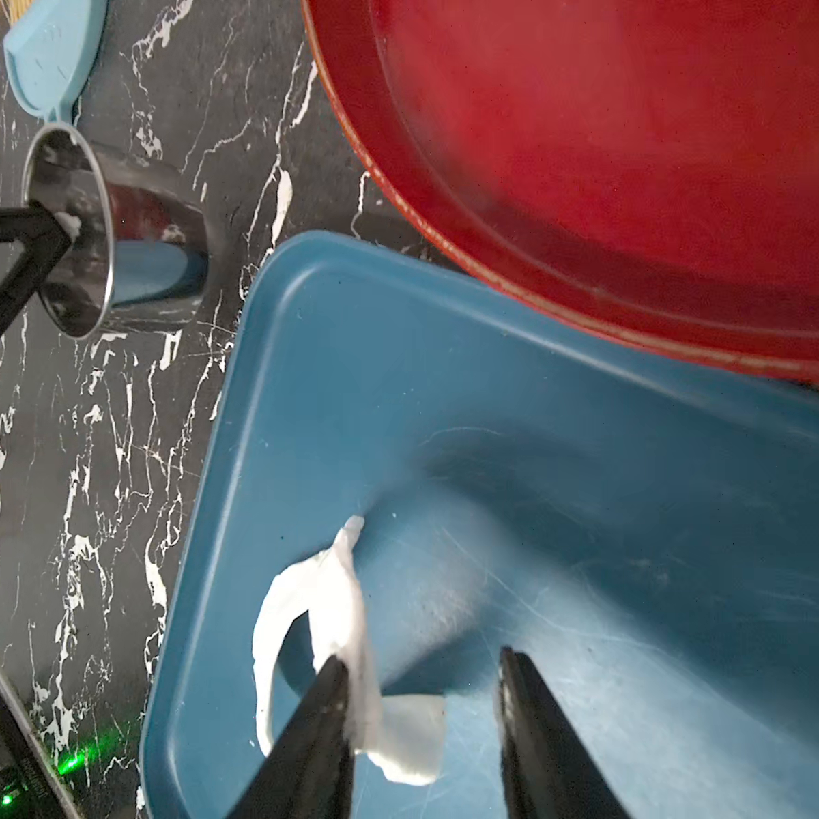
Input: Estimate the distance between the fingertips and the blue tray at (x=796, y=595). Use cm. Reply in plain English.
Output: Distance from the claw tips to the blue tray at (x=796, y=595) is estimated at 8.4 centimetres.
